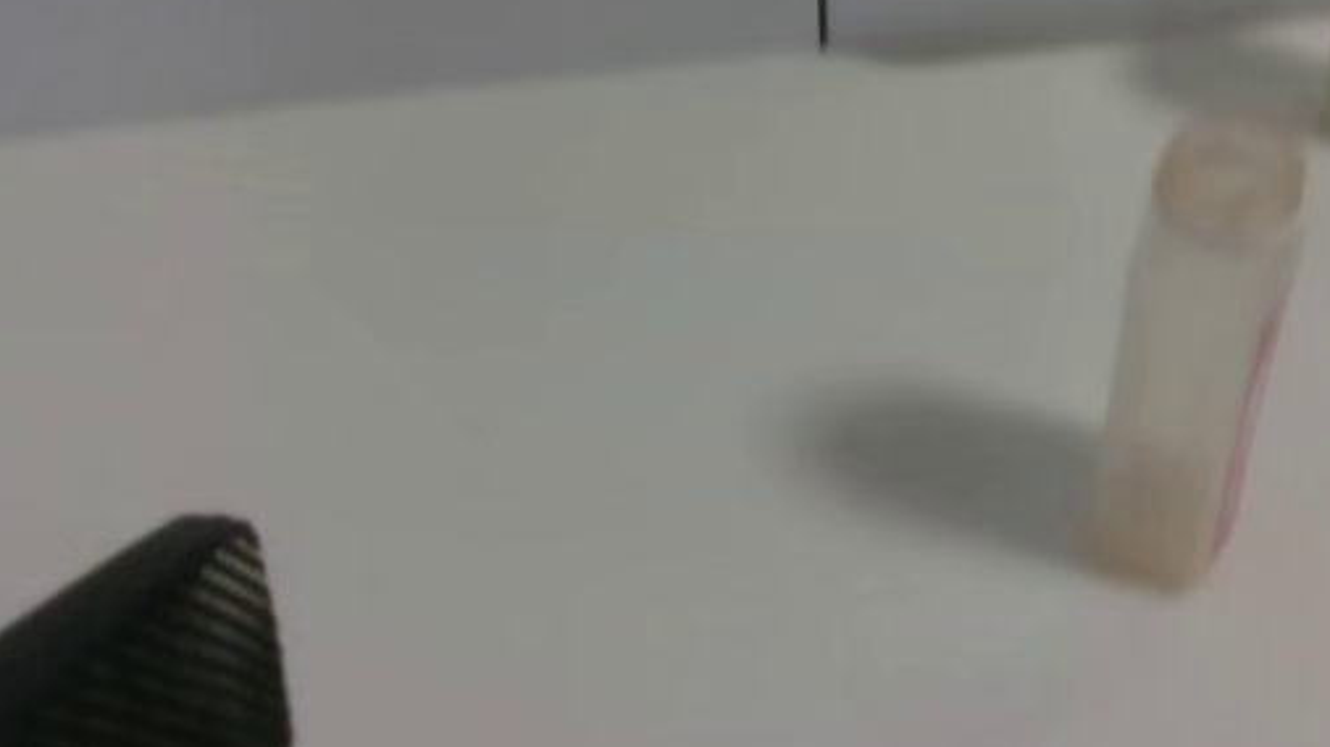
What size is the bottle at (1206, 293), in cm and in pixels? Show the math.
Actual size ≈ 13.7 cm
Edges: (1136, 577), (1248, 128)
Size in pixels = √((1248 − 1136)² + (577 − 128)²) = 463 px
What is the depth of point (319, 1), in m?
0.658
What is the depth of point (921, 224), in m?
0.618
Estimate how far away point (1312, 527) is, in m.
0.486
